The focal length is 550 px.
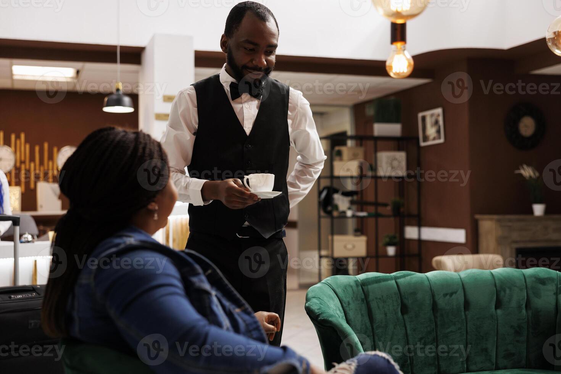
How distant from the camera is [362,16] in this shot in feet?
20.2

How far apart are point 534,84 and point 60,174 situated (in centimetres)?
659

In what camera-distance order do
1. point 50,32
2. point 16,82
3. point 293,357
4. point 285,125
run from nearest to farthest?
point 293,357, point 285,125, point 50,32, point 16,82

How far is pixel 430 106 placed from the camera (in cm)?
697

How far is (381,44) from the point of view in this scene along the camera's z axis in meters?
6.26

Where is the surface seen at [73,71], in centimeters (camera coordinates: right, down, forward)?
(-265, -147, 704)

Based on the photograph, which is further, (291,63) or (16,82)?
(16,82)

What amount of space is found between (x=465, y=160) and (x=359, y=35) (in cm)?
187

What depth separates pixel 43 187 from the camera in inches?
327

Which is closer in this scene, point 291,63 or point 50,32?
point 50,32

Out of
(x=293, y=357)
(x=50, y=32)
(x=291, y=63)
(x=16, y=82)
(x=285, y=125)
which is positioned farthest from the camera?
(x=16, y=82)

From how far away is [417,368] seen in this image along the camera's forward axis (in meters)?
2.13

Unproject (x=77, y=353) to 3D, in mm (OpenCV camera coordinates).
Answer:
(-340, 278, 924)

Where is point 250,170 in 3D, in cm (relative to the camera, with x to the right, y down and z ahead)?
(-9, -5, 173)

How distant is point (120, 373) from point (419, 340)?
1525 mm

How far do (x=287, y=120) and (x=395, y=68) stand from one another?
284 cm

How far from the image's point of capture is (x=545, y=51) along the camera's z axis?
5.88 m

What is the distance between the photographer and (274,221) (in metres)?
1.73

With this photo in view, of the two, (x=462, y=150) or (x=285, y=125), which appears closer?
(x=285, y=125)

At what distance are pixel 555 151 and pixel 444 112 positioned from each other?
1362 millimetres

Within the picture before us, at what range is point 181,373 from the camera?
2.78 ft

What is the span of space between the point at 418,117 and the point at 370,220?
5.85 feet

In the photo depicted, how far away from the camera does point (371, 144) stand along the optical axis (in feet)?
26.7
